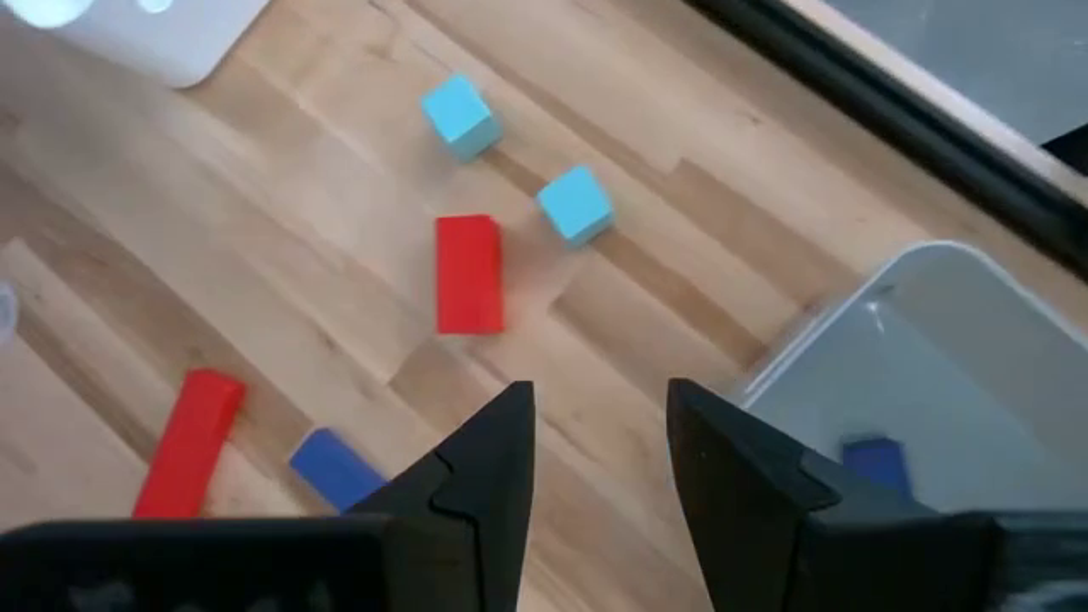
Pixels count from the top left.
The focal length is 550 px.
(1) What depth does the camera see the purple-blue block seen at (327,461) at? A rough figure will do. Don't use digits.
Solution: Thirty centimetres
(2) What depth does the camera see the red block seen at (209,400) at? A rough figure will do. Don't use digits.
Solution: Thirty-one centimetres
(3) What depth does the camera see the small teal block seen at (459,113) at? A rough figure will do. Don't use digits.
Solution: Twenty-nine centimetres
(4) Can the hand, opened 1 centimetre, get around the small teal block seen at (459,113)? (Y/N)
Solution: N
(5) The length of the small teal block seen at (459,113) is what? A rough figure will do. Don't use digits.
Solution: Four centimetres
